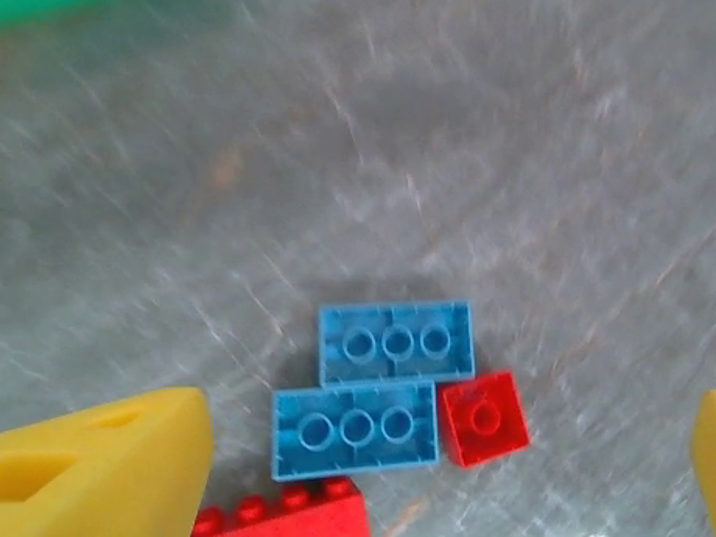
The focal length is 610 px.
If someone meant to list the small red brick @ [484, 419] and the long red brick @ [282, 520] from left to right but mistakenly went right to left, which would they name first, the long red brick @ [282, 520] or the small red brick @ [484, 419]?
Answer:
the small red brick
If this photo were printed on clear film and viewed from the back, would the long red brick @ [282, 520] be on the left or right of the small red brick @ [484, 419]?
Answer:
right
